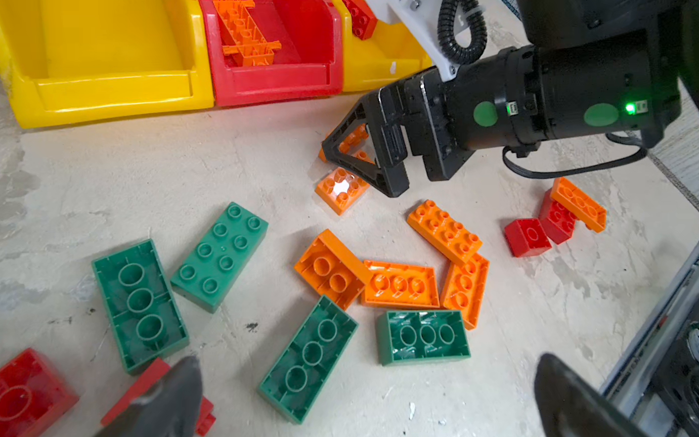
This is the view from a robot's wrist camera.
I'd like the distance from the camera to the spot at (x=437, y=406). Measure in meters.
0.260
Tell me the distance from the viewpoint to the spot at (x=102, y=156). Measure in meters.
0.261
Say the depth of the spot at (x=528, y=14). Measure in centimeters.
14.8
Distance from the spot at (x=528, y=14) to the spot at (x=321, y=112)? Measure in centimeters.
23.2
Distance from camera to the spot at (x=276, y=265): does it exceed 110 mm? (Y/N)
Y
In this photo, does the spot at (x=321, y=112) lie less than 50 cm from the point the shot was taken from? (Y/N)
Y
